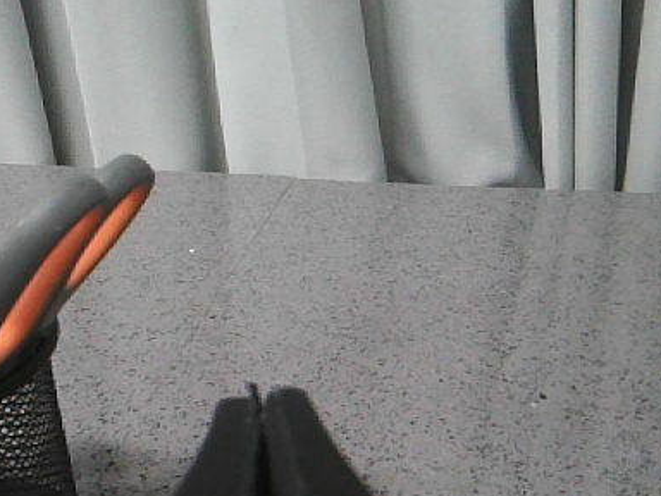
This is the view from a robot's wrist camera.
Measured from the camera, the spot at pixel (x=407, y=135) is 655mm away.
The estimated depth of the spot at pixel (x=57, y=23) from the camera is 662mm.
In this image, the depth of the spot at pixel (x=64, y=489) is roughly 295mm.
Comparing the spot at pixel (x=482, y=233) with the spot at pixel (x=379, y=414), the object at greater depth is the spot at pixel (x=482, y=233).
Of the spot at pixel (x=383, y=35) and the spot at pixel (x=611, y=386), the one farther from the camera is the spot at pixel (x=383, y=35).
A straight line from the spot at pixel (x=57, y=23) to the spot at pixel (x=407, y=135) would be 294mm long.
